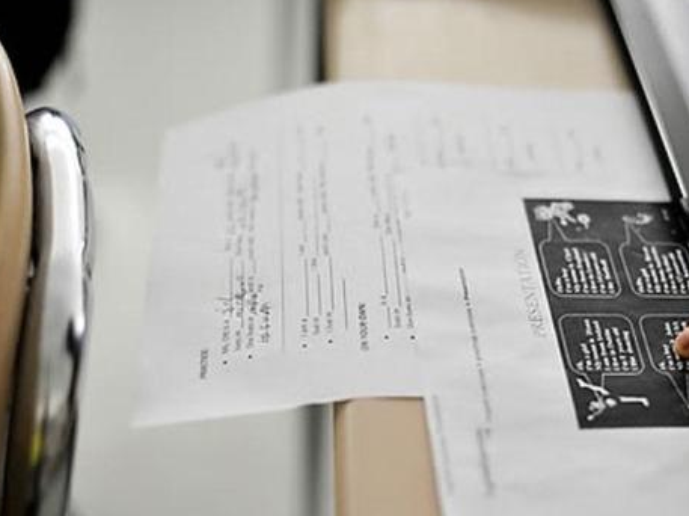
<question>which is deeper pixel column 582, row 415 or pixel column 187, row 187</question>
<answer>Pixel column 187, row 187.</answer>
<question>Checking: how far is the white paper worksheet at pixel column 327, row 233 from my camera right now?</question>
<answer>778 mm.</answer>
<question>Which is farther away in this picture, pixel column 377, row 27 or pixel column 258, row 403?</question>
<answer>Pixel column 377, row 27.</answer>
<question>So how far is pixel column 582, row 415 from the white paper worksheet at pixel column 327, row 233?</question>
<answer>152 mm.</answer>
